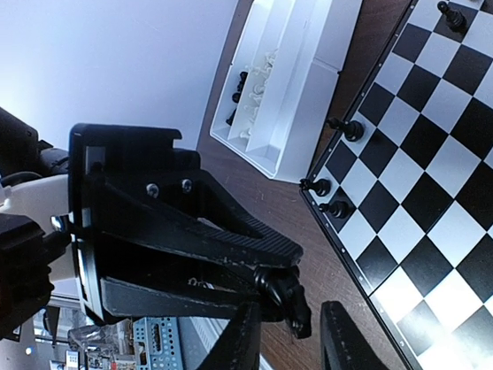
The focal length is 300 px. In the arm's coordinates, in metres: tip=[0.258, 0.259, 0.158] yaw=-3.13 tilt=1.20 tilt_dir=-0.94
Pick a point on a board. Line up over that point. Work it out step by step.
Board: pixel (449, 241)
Going straight down, the gripper lands at: (290, 315)
Error right in the image ≈ -0.003 m
Error up in the image ≈ 0.031 m
Image right, in the arm's axes = (cos(yaw), sin(yaw)) = (cos(-3.13), sin(-3.13)) = (-1.000, -0.012)
Image up, in the arm's axes = (-sin(yaw), cos(yaw)) = (0.012, -1.000)
Move = error right × image right + error up × image up = -0.003 × (-1.000, -0.012) + 0.031 × (0.012, -1.000) = (0.003, -0.031) m
Target = tip + move = (0.258, 0.259) + (0.003, -0.031) = (0.261, 0.228) m
Distance to move = √(0.003² + (-0.031)²) = 0.031 m
Already lined up (within 0.02 m)? 0.031 ≥ 0.02, so no
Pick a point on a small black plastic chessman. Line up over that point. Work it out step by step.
Small black plastic chessman: pixel (352, 128)
Going straight down, the gripper lands at: (290, 315)
Error right in the image ≈ -0.064 m, ignoring height (the point only appears right of the landing spot because of the viewpoint)
Error up in the image ≈ 0.141 m
Image right, in the arm's axes = (cos(yaw), sin(yaw)) = (cos(-3.13), sin(-3.13)) = (-1.000, -0.012)
Image up, in the arm's axes = (-sin(yaw), cos(yaw)) = (0.012, -1.000)
Move = error right × image right + error up × image up = -0.064 × (-1.000, -0.012) + 0.141 × (0.012, -1.000) = (0.066, -0.140) m
Target = tip + move = (0.258, 0.259) + (0.066, -0.140) = (0.324, 0.119) m
Distance to move = √(0.066² + (-0.140)²) = 0.155 m
Already lined up (within 0.02 m)? 0.155 ≥ 0.02, so no
